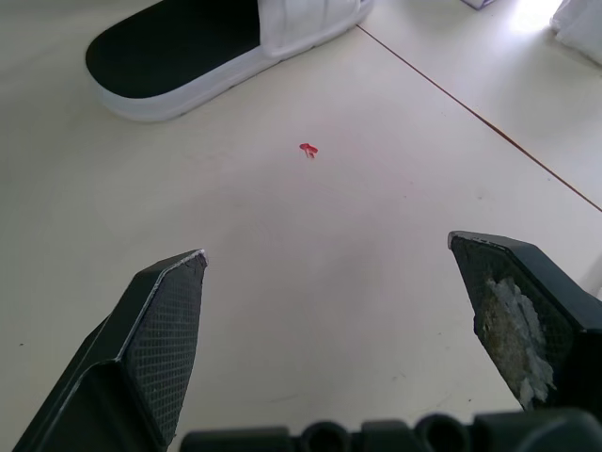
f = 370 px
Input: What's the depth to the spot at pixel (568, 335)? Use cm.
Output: I'd estimate 6cm.
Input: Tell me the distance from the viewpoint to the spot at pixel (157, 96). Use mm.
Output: 241mm from the camera.
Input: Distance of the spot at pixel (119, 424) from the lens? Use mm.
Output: I'd estimate 61mm.
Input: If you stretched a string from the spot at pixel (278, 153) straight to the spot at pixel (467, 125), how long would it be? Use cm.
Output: roughly 15cm
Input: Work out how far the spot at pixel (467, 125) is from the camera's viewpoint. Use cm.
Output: 29cm from the camera.
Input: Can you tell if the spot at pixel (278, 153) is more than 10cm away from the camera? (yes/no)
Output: yes
